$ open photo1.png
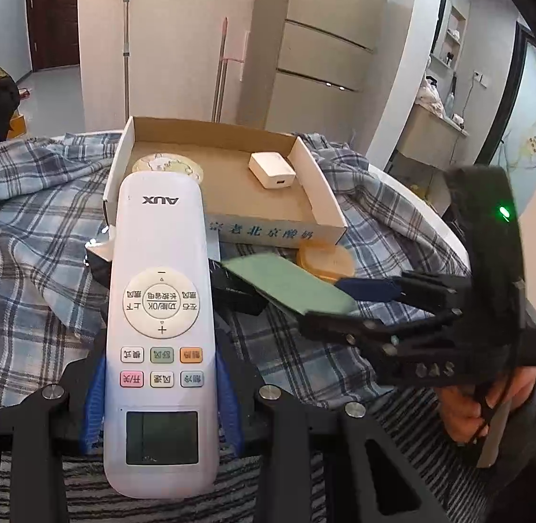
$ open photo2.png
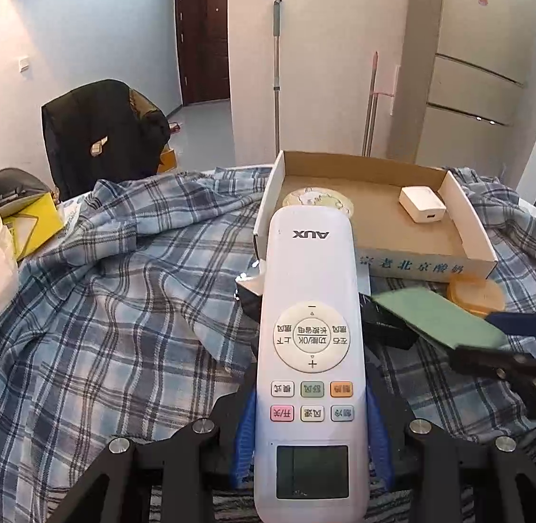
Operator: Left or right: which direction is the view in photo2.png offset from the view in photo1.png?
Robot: left
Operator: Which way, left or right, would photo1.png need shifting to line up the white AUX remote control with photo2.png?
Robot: right
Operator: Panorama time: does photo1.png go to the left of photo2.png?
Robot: no
